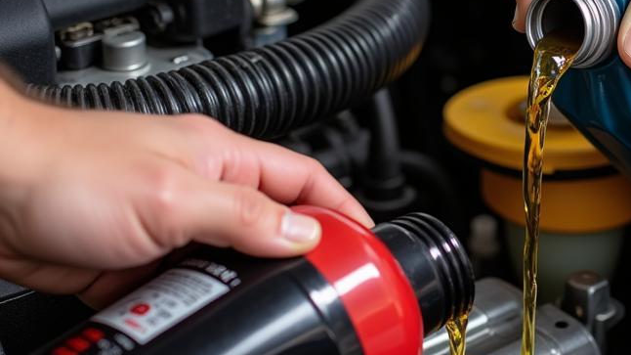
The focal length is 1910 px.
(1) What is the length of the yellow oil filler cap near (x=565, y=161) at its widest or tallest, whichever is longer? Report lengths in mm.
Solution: 91 millimeters.
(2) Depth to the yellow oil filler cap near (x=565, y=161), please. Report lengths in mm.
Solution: It's roughly 781 millimeters from the lens.
